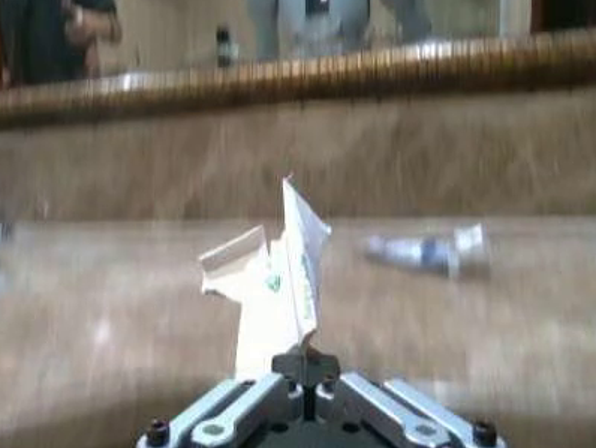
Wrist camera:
1. camera to the spot at (x=123, y=229) distance pls
1. 76.9 centimeters
2. 47.6 centimeters
1.
2. How far does the spot at (x=429, y=93) lie from the point of view of this shot?
1. 34.3 centimeters
2. 65.2 centimeters
2.
3. Give me the depth of the spot at (x=482, y=333).
1. 19.7 centimeters
2. 39.8 centimeters
2.
4. For this image, determine the depth of the spot at (x=102, y=167).
1. 143.2 centimeters
2. 81.6 centimeters
2.
5. Which of the two, the spot at (x=24, y=289) or the spot at (x=265, y=162), is further from the camera?
1. the spot at (x=24, y=289)
2. the spot at (x=265, y=162)
2.
6. Give me the depth of the spot at (x=584, y=361).
1. 159.9 centimeters
2. 96.6 centimeters
3. 58.4 centimeters
4. 35.3 centimeters
4.
